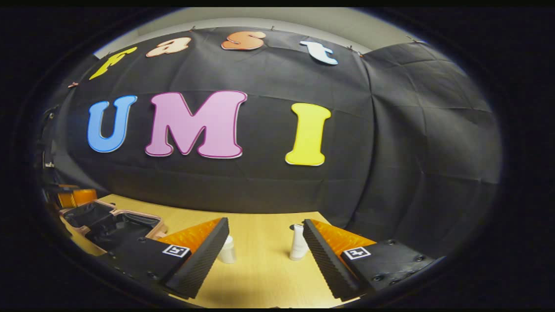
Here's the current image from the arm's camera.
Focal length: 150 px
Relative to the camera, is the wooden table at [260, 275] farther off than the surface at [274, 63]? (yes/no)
no
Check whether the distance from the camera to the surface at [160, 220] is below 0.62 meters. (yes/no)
yes
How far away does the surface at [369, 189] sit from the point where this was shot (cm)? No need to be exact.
Estimated at 65 centimeters.
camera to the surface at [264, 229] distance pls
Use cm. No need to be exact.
47 centimeters, roughly.
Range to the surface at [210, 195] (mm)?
Its depth is about 507 millimeters.
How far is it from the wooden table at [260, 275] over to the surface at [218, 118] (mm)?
Around 537 millimeters.
